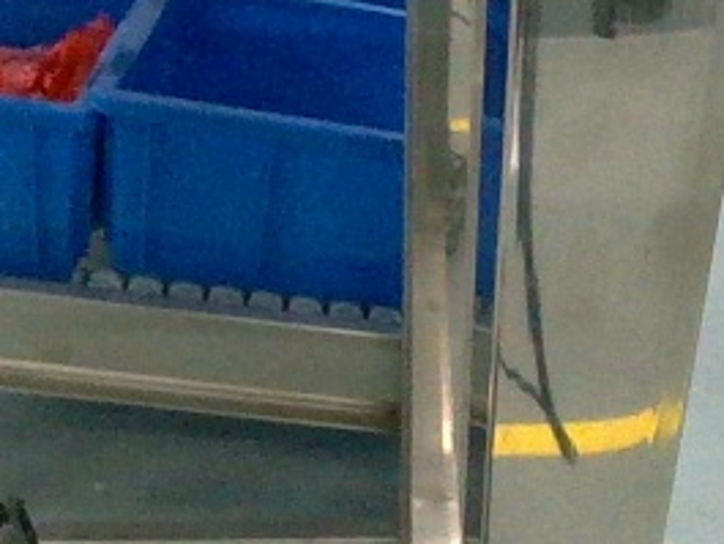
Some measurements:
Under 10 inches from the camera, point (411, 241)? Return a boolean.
False
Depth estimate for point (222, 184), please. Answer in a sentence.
The distance from the camera to point (222, 184) is 36.1 inches.
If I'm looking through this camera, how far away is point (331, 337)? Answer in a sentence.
Measured from the camera, point (331, 337) is 36.4 inches away.
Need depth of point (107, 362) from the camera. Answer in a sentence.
From the viewpoint of this photo, point (107, 362) is 37.0 inches away.
